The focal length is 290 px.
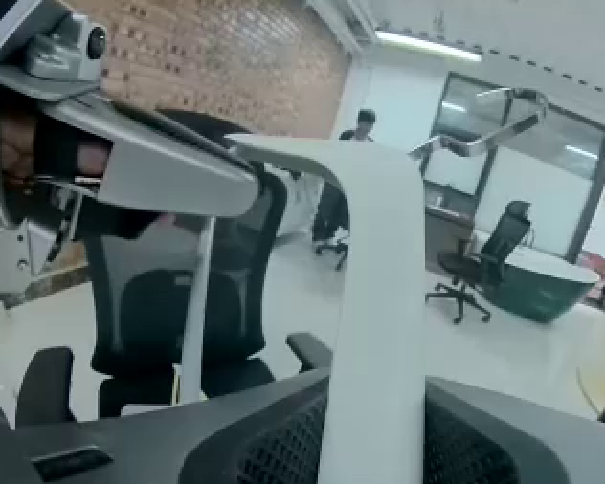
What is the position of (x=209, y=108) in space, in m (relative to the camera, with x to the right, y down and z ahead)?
(-0.930, -1.253, 2.651)

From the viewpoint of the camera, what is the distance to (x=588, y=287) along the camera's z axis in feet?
8.45

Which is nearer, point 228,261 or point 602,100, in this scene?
point 228,261

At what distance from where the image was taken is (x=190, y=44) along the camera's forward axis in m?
2.13

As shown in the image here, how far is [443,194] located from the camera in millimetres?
4863

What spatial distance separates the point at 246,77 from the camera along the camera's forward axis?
112.68 inches

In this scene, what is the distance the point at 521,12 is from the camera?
2.11m

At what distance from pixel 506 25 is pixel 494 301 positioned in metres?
3.79

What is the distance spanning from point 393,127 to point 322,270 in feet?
10.22

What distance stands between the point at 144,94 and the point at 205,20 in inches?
33.28

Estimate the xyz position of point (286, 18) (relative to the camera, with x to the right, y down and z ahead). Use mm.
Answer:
(-315, -2598, 2906)

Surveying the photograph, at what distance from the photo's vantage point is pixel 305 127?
435.7 centimetres

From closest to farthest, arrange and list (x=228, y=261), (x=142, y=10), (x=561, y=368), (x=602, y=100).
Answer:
(x=228, y=261)
(x=142, y=10)
(x=561, y=368)
(x=602, y=100)

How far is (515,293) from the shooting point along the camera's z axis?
10.202ft

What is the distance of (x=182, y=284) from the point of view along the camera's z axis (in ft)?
2.91

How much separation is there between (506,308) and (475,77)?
3960 mm

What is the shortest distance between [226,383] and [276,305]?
163.9 cm

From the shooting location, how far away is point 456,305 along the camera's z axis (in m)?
3.20

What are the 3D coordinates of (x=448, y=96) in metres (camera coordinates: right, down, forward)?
(2.557, -2.656, 4.388)

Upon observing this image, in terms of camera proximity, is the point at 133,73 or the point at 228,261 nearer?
the point at 228,261

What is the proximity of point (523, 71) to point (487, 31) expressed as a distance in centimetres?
123.3

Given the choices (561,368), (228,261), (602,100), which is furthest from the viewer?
(602,100)

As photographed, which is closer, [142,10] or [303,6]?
[142,10]
